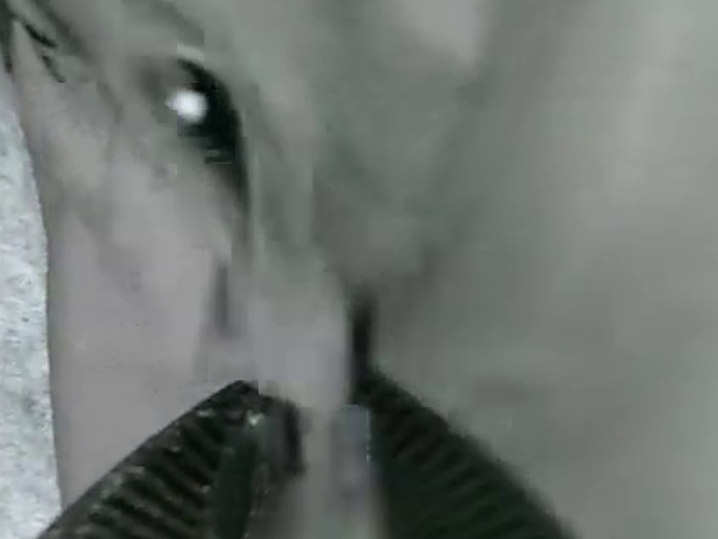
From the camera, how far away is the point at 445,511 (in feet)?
0.314

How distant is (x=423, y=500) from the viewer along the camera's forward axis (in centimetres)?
9.8

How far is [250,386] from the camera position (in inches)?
4.88

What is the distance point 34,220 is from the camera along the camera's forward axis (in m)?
0.138

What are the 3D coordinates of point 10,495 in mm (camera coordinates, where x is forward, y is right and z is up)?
(167, -78, -50)

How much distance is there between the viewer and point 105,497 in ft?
0.313

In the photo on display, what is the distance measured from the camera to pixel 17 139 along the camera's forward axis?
5.16 inches

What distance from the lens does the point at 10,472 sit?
164 mm

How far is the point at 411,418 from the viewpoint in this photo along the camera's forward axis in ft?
0.379

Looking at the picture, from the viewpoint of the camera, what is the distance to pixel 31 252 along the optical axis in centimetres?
14.1
